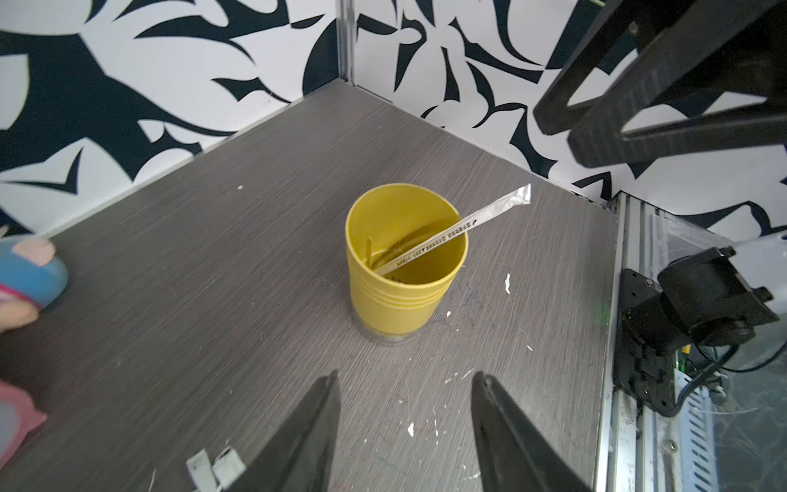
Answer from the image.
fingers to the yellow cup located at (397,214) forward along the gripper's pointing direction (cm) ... 22.8
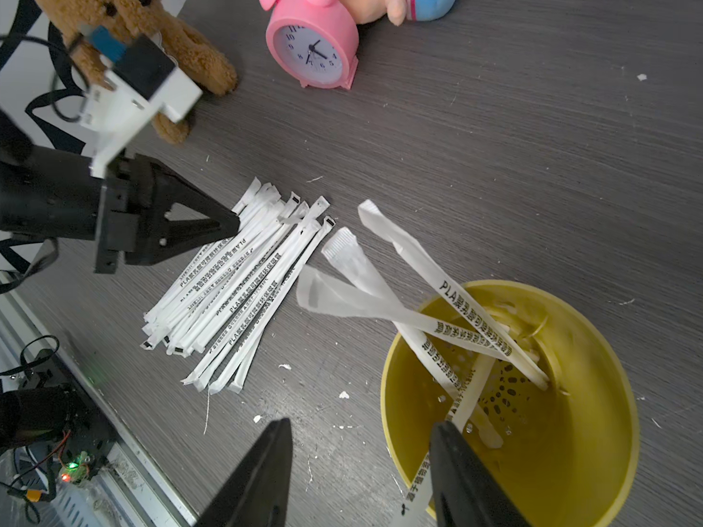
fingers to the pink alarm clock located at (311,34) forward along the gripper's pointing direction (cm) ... 36.0
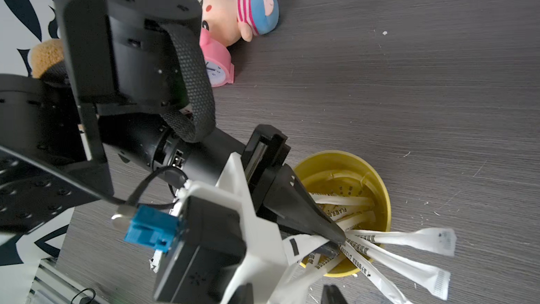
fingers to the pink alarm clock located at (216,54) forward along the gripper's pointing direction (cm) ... 41.4
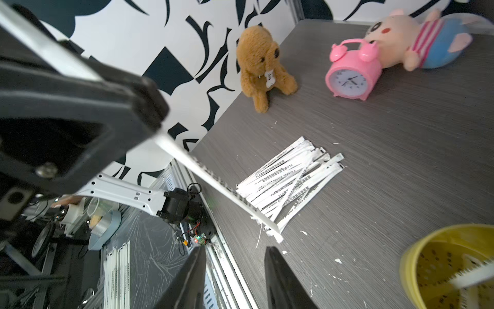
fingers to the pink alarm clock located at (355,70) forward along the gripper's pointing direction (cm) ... 34.2
